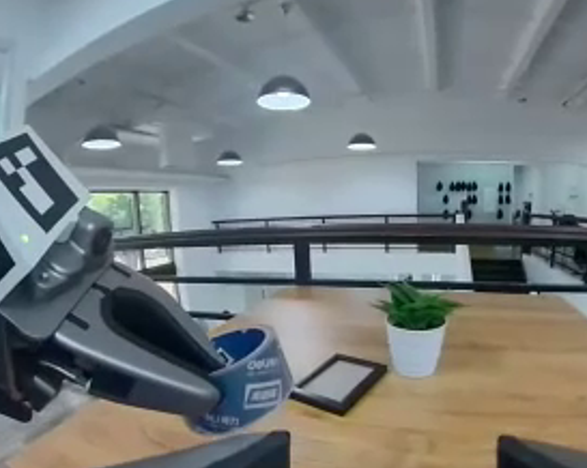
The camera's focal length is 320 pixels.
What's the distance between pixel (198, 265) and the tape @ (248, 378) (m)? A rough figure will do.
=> approx. 7.1 m
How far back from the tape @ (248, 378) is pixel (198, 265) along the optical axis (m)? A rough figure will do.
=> approx. 6.8 m
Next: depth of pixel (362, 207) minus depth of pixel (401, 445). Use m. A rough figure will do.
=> approx. 6.3 m
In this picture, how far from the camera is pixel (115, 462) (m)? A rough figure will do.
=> approx. 0.4 m
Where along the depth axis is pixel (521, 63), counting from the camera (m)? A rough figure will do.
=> approx. 3.9 m
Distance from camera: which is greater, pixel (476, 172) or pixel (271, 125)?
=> pixel (271, 125)
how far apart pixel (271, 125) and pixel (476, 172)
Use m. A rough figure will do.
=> approx. 4.2 m
